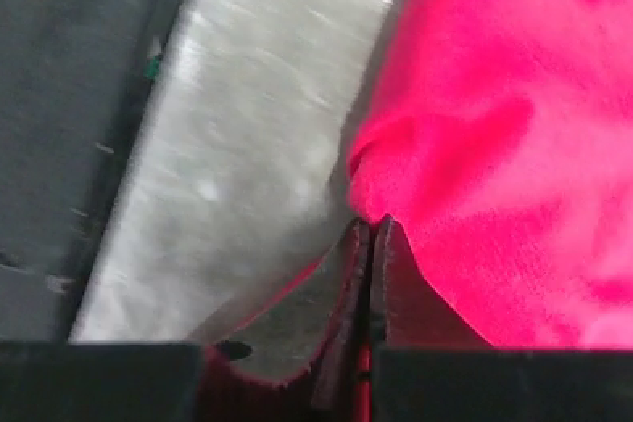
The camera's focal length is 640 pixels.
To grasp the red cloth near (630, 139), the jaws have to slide right.
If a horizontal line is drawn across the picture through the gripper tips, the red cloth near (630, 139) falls above it.
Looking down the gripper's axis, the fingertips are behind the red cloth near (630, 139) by 0.017 meters.
